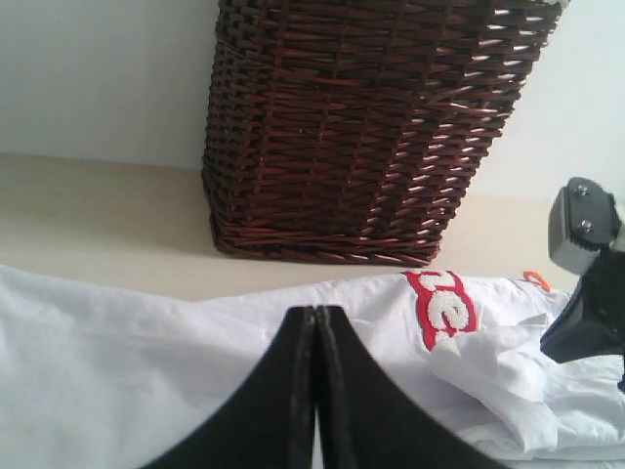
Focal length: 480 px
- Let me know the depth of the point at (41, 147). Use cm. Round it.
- roughly 62 cm
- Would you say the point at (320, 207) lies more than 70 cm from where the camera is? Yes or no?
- no
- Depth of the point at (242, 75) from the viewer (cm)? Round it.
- roughly 46 cm
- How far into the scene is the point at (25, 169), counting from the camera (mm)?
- roughly 578 mm
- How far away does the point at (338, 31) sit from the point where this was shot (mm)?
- roughly 413 mm
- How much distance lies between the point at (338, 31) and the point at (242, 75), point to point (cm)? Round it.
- roughly 10 cm
